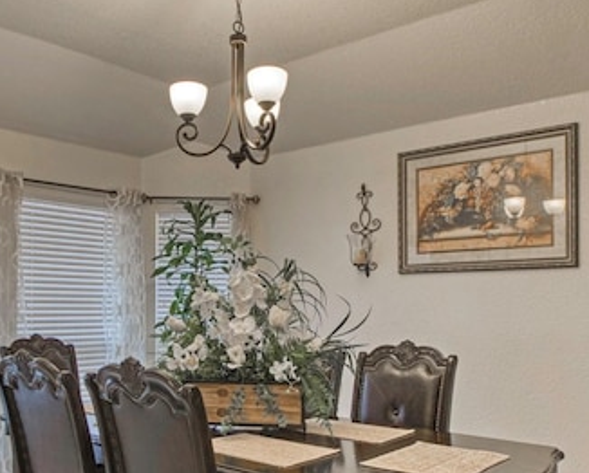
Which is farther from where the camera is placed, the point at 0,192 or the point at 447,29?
the point at 0,192

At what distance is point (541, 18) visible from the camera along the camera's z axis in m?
3.13

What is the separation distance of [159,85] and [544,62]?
2251mm

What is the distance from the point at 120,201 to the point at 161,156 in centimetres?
53

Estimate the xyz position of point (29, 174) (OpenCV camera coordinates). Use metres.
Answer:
(-1.76, -0.40, 4.52)

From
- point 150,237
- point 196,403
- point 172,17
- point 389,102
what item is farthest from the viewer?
point 150,237

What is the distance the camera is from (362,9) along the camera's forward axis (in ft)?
10.6

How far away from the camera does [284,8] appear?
10.6 ft

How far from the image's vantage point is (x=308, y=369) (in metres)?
2.50

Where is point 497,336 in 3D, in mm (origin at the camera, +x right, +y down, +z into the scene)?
(1182, 586, 3730)

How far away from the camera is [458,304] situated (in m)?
3.92

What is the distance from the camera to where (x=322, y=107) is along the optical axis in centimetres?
419

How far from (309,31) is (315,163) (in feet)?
4.43

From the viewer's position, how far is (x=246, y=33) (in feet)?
11.3

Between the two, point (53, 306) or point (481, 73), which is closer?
point (481, 73)

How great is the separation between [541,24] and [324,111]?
4.77 ft

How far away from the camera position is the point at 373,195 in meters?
4.38

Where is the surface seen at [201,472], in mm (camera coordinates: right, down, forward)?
(-262, 667, 1800)

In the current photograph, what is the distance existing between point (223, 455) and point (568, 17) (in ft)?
8.07

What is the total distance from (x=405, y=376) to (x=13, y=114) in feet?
9.66

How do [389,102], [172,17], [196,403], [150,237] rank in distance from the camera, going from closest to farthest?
[196,403]
[172,17]
[389,102]
[150,237]

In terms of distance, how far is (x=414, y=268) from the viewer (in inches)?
162
